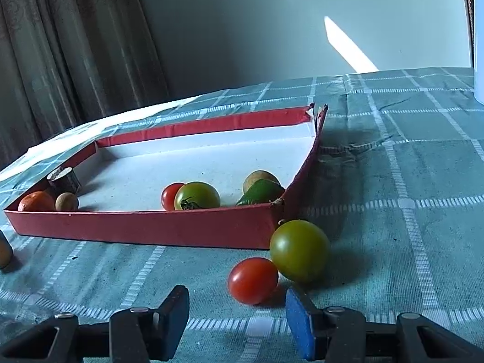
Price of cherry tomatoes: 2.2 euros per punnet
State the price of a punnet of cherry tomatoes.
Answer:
2.2 euros
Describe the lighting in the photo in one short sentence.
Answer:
The scene is fairly dim, with bright patches of light on the wall and the far side of the table.
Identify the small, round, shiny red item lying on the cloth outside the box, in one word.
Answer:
Tomato
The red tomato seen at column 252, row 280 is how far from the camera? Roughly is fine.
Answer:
Roughly 0.18 m
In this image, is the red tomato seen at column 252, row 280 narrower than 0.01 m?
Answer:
No
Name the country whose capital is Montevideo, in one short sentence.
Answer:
Montevideo is the capital of Uruguay.
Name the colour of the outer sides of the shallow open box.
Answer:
Dark red
